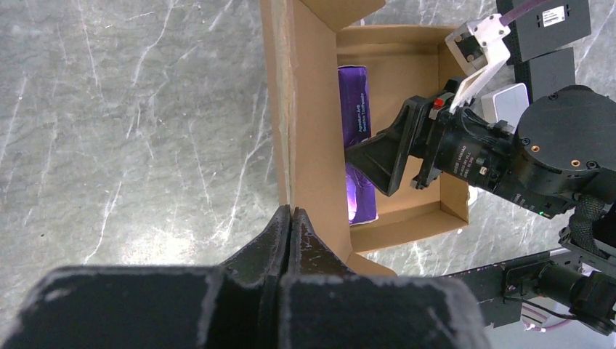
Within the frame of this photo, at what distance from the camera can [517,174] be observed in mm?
234

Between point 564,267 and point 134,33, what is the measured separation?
2.474 ft

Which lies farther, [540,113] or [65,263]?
[65,263]

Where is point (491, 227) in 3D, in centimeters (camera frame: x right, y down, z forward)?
(31.5, 8.7, 53.2)

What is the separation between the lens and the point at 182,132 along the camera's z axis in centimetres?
35.7

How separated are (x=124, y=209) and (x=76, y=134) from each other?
9.3 centimetres

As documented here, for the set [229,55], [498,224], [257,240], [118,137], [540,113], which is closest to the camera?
[257,240]

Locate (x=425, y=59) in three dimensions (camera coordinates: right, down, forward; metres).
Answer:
(0.168, -0.166, 0.442)

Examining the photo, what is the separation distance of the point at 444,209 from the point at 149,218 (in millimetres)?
407

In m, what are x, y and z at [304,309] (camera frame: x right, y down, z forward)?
(0.000, 0.013, 0.031)

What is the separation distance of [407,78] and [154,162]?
347 millimetres

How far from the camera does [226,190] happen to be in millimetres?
383

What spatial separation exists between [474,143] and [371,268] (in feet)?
0.584

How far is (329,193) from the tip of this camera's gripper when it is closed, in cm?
13.5

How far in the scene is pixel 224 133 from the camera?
372 mm

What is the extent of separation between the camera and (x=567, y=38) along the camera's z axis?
19.41 inches

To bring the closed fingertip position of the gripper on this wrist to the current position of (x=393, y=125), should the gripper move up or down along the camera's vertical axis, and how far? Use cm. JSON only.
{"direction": "up", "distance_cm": 6.5}

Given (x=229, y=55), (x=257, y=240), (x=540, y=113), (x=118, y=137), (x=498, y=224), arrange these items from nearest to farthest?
(x=257, y=240), (x=540, y=113), (x=118, y=137), (x=229, y=55), (x=498, y=224)

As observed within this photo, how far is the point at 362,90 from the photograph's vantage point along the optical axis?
1.201ft

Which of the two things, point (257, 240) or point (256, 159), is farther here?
point (256, 159)

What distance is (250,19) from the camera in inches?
14.30

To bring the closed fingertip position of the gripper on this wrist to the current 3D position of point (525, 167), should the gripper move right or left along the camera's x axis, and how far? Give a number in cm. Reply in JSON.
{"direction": "right", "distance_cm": 16.0}

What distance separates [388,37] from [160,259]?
15.28 inches

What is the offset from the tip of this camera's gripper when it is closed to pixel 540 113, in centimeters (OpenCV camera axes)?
(16.0, -5.9, 5.5)

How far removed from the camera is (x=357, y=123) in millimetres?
370

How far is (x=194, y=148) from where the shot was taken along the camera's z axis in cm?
36.4

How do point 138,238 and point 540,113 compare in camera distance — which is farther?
point 138,238
